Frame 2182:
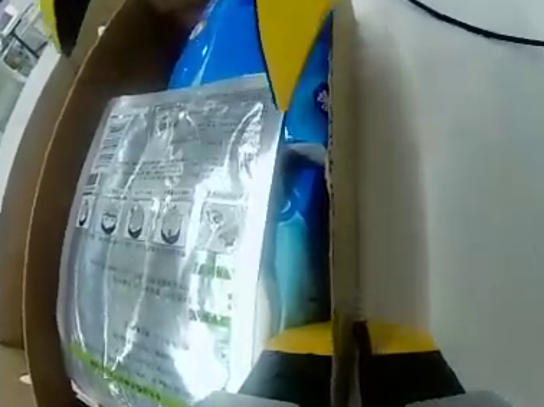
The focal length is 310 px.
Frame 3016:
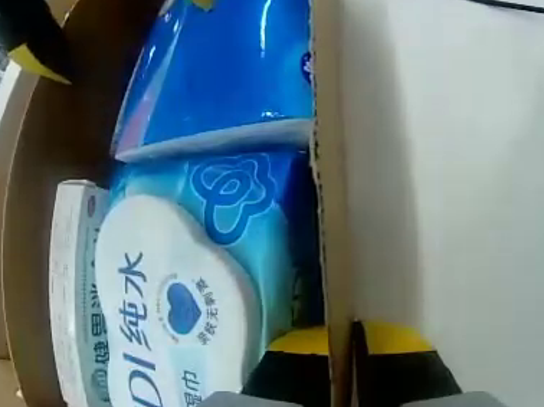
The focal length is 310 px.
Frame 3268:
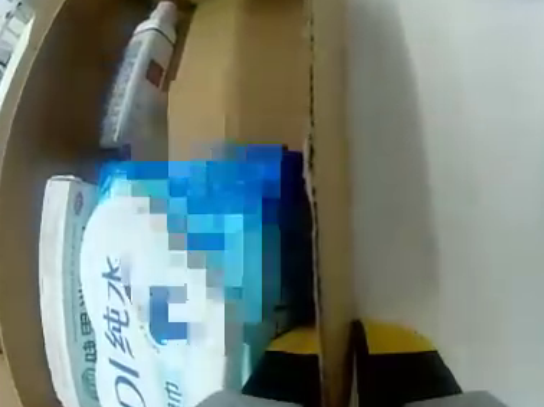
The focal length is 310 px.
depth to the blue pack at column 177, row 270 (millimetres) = 86
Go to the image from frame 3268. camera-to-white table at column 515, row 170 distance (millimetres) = 103
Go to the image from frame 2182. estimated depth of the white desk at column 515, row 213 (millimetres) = 116
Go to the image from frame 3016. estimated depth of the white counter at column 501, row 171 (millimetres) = 115
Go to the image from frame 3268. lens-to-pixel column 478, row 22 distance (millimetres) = 118
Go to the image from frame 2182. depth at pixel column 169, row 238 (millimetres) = 113
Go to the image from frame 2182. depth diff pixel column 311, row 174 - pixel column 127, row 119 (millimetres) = -35
